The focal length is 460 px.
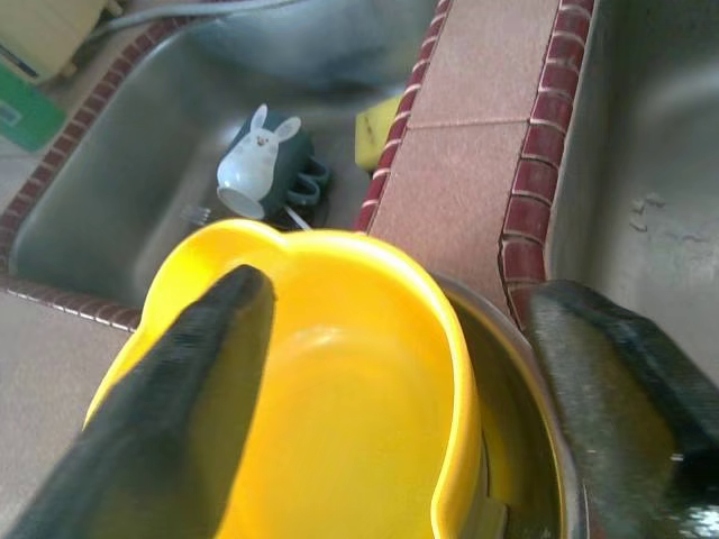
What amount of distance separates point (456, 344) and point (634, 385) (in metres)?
0.039

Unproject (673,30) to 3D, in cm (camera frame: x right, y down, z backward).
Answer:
(21.2, -15.7, -30.7)

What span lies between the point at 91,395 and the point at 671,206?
1.270ft

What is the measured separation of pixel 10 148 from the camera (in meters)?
0.528

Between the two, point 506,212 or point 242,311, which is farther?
point 506,212

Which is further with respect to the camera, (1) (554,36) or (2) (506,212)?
(1) (554,36)

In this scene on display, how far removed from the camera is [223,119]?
0.573 metres

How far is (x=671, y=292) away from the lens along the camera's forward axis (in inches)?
11.37

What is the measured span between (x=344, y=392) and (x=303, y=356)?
0.020m

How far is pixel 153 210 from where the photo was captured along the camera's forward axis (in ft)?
1.785

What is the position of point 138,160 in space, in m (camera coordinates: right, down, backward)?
(-0.260, -0.121, -0.528)

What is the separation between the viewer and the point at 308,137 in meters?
0.485

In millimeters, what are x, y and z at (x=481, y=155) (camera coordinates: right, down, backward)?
(56, -50, -208)

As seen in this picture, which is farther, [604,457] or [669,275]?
[669,275]

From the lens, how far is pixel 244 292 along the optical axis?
8.8 centimetres

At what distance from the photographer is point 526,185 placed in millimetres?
190

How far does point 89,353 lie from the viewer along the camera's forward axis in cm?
27.0

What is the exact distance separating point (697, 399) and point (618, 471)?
0.73 inches

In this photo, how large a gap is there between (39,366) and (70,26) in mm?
437

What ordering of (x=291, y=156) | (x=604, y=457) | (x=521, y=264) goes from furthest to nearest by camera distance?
(x=291, y=156) > (x=521, y=264) > (x=604, y=457)

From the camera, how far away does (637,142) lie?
1.095ft

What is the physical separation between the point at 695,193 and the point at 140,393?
36.6 cm

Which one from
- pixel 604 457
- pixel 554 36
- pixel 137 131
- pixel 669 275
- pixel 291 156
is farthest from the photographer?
pixel 137 131
